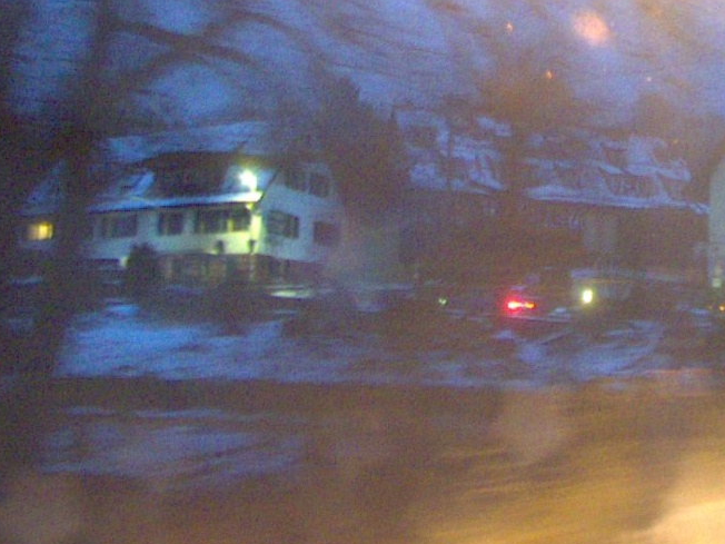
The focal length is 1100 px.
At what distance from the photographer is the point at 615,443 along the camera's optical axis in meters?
7.11

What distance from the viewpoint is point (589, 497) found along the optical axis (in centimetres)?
745

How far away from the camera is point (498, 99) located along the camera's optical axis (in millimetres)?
11919

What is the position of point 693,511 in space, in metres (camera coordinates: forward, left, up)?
(7.72, -2.37, -1.65)

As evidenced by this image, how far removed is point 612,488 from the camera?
287 inches

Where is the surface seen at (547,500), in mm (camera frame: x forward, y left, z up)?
(7417, -1266, -1497)

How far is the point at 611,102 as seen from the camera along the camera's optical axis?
1546 centimetres

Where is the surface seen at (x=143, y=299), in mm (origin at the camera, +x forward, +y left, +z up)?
(28653, 5595, -716)

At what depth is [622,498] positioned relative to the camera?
7382 mm

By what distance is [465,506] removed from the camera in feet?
30.3

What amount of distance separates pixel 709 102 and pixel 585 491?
827 centimetres

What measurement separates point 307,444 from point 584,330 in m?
15.9

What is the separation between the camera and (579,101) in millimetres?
13423

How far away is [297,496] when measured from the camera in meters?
8.05
